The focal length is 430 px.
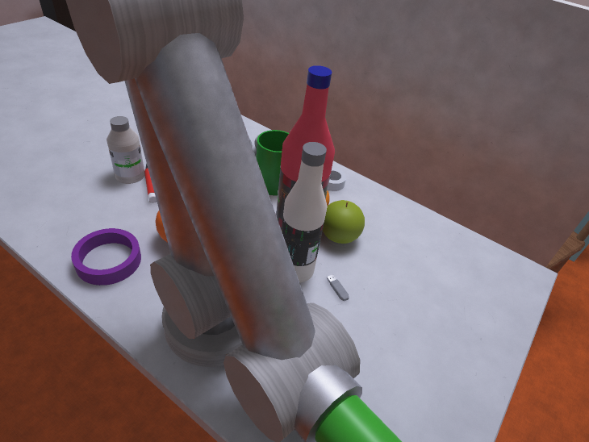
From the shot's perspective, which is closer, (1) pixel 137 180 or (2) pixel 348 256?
(2) pixel 348 256

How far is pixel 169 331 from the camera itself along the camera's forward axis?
0.555m

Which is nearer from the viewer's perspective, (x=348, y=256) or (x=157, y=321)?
(x=157, y=321)

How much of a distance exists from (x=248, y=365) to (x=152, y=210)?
428mm

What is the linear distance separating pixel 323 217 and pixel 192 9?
0.325 meters

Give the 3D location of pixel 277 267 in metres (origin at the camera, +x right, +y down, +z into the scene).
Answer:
(-0.016, 0.045, 0.416)

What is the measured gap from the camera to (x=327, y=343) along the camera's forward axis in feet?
1.489

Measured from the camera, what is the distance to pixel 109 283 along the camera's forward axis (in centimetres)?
63.8

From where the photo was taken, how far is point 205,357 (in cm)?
54.1

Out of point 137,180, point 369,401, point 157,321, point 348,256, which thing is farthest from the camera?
point 137,180

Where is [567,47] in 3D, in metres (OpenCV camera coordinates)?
(0.482, -0.305, 0.764)

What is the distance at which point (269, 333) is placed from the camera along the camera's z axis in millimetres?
422

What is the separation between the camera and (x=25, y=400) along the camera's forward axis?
1.415m

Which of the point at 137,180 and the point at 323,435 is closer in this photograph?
the point at 323,435

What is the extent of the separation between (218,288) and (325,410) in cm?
17.6

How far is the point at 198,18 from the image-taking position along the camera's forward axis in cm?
35.1

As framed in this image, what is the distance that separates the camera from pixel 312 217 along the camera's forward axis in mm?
584

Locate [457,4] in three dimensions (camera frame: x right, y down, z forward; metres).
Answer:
(0.313, -0.416, 0.835)

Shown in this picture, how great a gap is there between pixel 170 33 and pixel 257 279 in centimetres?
22.2

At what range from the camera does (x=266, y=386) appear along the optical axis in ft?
1.350

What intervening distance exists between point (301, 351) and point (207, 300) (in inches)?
4.81

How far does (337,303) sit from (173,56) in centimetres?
43.3

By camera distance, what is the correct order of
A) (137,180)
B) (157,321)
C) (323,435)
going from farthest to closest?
(137,180) → (157,321) → (323,435)
